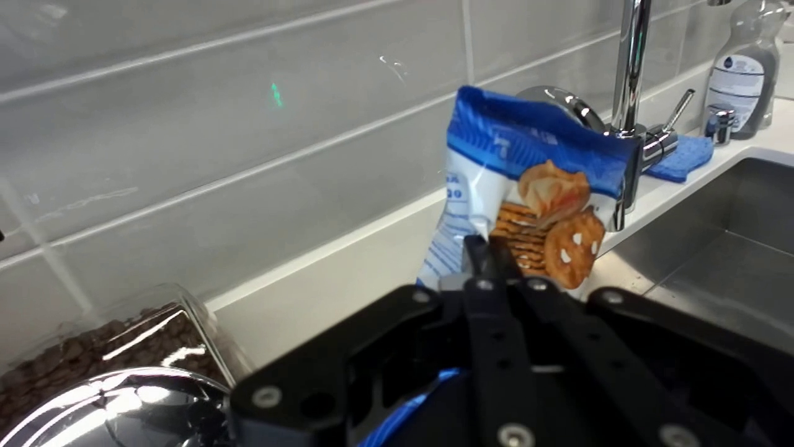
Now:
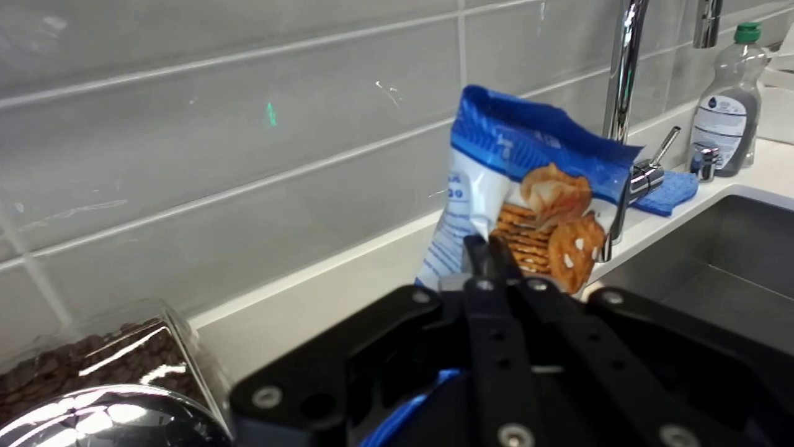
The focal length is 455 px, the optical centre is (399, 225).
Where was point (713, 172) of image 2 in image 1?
[729, 135]
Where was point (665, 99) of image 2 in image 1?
[678, 61]
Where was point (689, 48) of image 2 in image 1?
[703, 5]
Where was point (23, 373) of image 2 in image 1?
[49, 359]
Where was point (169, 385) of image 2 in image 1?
[190, 366]
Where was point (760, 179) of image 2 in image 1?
[778, 141]
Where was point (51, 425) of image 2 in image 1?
[81, 407]
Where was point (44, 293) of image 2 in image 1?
[64, 282]
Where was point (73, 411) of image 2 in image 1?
[101, 393]
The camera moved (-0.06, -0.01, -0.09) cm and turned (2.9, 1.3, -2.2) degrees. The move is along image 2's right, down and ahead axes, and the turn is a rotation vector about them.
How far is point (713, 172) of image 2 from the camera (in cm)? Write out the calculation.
Match in image 1: (729, 135)
Lens distortion: small
Corrected for the turn = (729, 135) rotated by (-2.9, -1.3, 2.2) degrees = (714, 172)
Disparity in x = 714 - 713 = 1 px, too small to triangulate
Depth by eye: about 74.6 cm
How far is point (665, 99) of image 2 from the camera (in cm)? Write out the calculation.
Match in image 1: (678, 61)
Lens distortion: small
Corrected for the turn = (678, 61) rotated by (-2.9, -1.3, 2.2) degrees = (665, 99)
Disparity in x = 665 - 665 = 0 px, too small to triangulate
Depth by eye: about 73.5 cm
